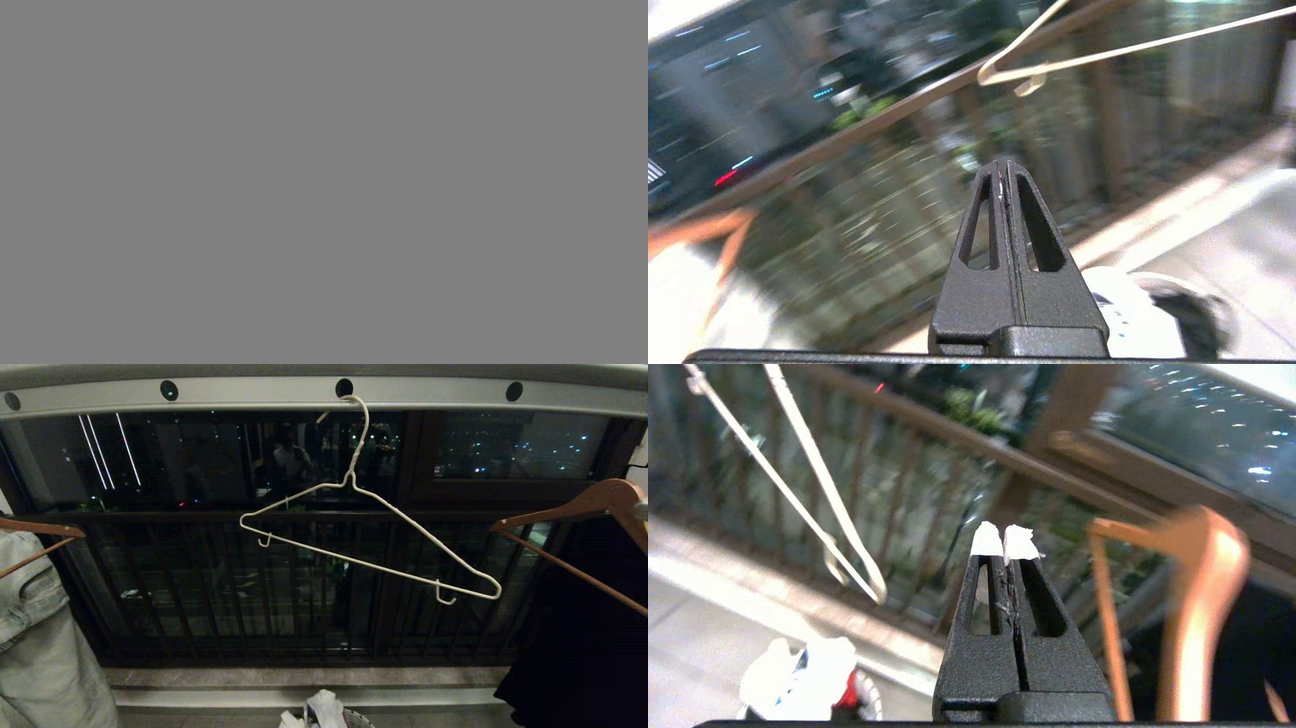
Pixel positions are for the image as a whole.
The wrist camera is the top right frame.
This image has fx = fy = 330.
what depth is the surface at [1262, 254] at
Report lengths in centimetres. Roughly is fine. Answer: around 123 centimetres
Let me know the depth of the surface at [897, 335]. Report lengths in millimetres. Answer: around 1238 millimetres
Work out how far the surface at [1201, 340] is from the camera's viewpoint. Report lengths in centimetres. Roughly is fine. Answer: around 86 centimetres
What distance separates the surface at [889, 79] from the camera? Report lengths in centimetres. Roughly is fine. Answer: around 82 centimetres
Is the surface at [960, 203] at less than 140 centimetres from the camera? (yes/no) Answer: yes
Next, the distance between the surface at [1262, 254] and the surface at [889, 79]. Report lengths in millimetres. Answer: around 1465 millimetres
